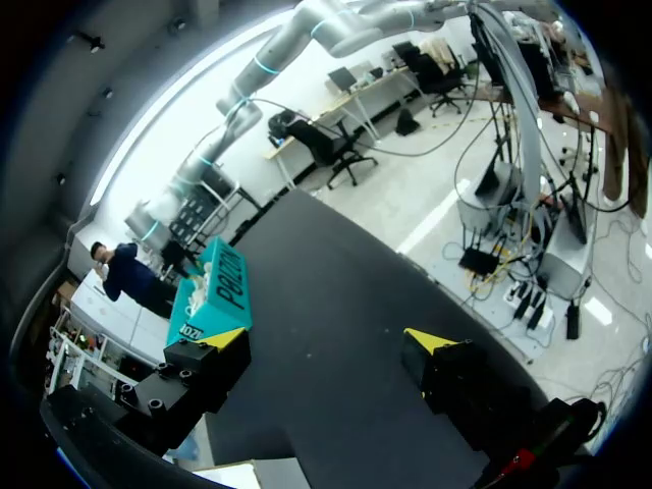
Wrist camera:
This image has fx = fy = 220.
- Tell me the distance between the surface at <306, 177> and the surface at <324, 68>. Use centimeters.
- About 194 cm apart.
- Which is further off, the surface at <346, 203> or the surface at <324, 68>?
- Probably the surface at <324, 68>.
- How far into the scene is the surface at <306, 177>, counting from the camera? Use centimeters.
- Looks like 340 cm.
